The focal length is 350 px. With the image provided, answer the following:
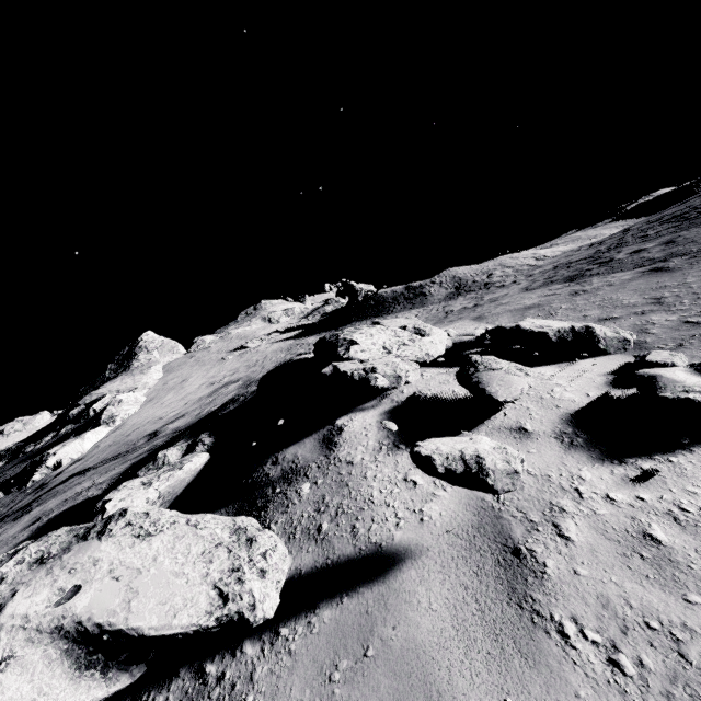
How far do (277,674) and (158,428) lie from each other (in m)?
20.4

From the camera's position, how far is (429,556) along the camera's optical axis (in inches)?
87.4

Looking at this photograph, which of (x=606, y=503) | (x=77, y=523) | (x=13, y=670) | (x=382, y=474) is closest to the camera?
(x=13, y=670)

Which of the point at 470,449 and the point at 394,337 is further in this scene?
the point at 394,337

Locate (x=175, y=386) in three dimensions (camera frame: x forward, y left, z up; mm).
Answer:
(31281, 15592, -3177)

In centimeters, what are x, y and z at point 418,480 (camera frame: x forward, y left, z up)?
(296, -58, -110)

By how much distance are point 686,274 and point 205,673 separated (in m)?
8.90

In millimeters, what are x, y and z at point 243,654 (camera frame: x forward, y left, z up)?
(2133, 650, -1850)

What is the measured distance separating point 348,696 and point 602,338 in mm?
4797

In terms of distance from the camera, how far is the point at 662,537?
1.94m

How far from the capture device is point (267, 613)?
4.60 ft

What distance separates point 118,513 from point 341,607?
4.58 ft

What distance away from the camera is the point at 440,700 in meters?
1.54

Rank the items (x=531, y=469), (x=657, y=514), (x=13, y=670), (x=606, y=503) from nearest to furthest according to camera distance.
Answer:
(x=13, y=670)
(x=657, y=514)
(x=606, y=503)
(x=531, y=469)

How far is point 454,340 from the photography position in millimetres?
5914

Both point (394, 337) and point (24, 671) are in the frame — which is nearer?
point (24, 671)

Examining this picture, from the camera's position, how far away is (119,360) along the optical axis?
5062 centimetres

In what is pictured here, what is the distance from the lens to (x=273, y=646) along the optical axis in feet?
6.88

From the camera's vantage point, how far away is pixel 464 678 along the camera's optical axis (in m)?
1.57

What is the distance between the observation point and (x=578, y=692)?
4.67ft

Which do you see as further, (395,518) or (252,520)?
(395,518)

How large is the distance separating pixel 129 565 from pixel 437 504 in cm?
198

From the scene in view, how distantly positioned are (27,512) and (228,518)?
1126 centimetres
